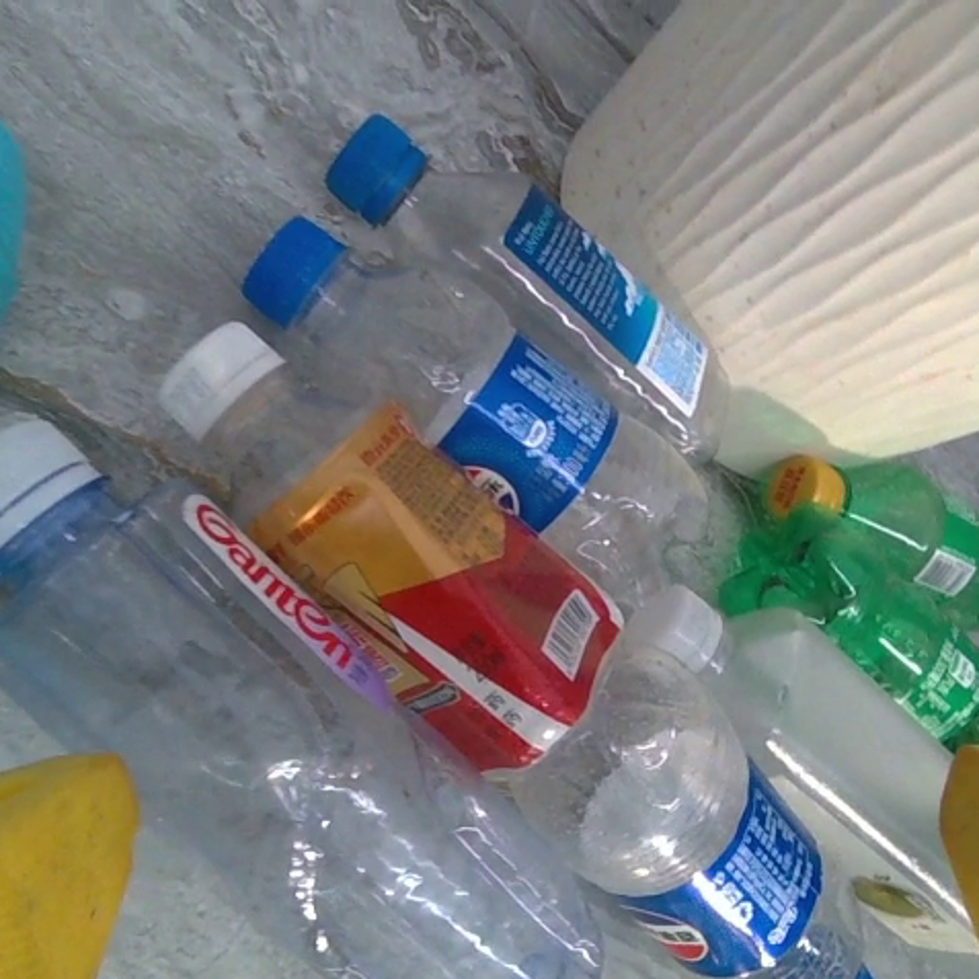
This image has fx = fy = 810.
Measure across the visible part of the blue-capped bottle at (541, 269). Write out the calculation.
Physical span ≈ 16.0 cm
Opposite edges: (355, 131), (728, 408)
Apparent span = sqrt((728 - 355)^2 + (408 - 131)^2) = 465 px
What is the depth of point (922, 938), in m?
0.305
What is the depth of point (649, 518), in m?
0.242
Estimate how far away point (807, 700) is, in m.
0.258
